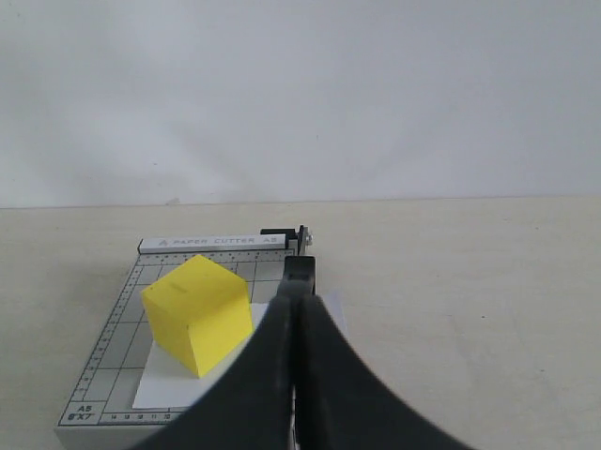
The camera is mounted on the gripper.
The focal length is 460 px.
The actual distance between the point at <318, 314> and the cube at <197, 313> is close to 26.6 cm.
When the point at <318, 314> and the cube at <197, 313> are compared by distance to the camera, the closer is the point at <318, 314>.
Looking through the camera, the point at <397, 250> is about 54.9 cm away.
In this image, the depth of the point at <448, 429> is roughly 36.5 cm.
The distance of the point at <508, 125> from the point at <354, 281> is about 27.6 cm.
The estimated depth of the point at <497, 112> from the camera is 56.7 cm.
